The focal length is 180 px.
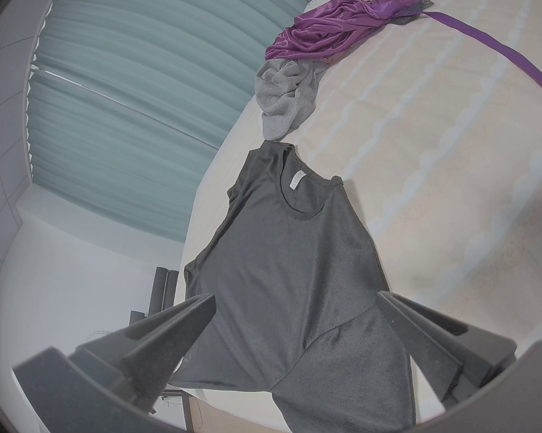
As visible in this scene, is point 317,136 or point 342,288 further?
point 317,136

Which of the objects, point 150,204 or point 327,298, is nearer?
point 327,298

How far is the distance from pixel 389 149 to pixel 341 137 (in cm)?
8.1

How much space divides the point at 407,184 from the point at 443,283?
8.8 cm

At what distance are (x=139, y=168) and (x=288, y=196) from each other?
2045 mm

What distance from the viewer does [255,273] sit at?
28.0 cm

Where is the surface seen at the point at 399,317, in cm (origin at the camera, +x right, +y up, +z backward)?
(5.8, -4.7, -6.2)

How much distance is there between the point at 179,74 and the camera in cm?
109.7

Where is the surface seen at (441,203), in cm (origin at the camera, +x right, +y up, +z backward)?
(13.0, 0.8, -9.8)

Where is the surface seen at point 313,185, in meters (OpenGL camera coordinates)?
(0.058, 0.041, -0.231)

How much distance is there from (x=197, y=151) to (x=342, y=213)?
178.8 cm

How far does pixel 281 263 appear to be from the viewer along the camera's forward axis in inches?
9.32

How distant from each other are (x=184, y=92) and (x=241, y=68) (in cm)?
51.6

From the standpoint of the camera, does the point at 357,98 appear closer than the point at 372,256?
No

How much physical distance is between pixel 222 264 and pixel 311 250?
280 millimetres

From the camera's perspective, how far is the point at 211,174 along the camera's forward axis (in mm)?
1101

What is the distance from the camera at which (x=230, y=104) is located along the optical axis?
1.349 m

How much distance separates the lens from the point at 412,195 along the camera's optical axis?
0.397 feet

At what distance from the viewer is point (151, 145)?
4.904 feet

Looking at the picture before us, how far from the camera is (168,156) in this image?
5.308 feet

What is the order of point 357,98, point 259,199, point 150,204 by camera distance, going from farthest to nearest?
point 150,204
point 259,199
point 357,98

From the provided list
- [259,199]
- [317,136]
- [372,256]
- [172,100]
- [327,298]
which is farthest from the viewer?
[172,100]

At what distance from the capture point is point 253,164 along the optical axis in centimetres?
39.9
